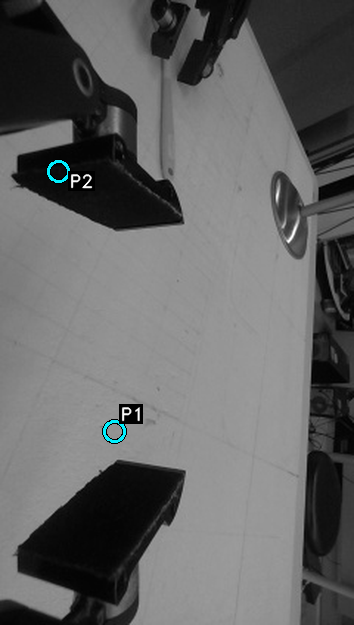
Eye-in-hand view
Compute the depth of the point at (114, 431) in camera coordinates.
about 208 millimetres
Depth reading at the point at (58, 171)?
about 66 millimetres
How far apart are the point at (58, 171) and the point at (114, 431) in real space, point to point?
about 179 millimetres
